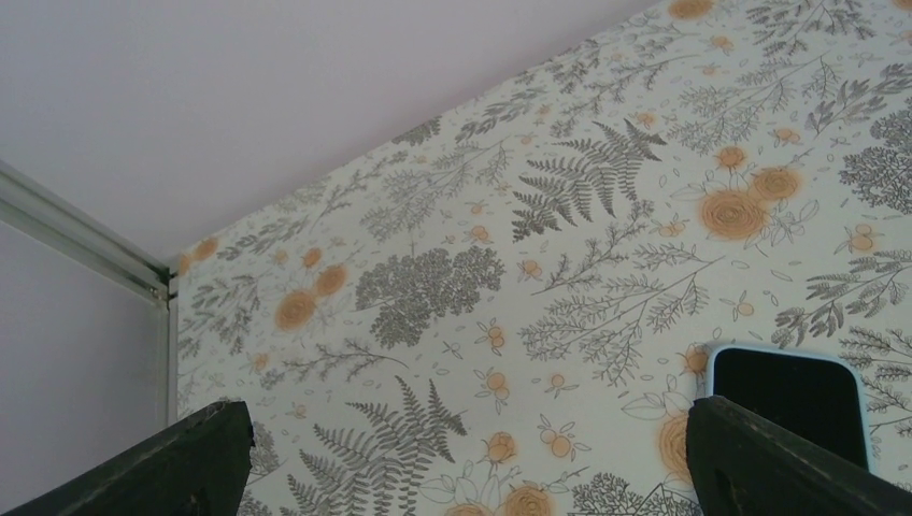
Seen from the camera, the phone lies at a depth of 10 in.
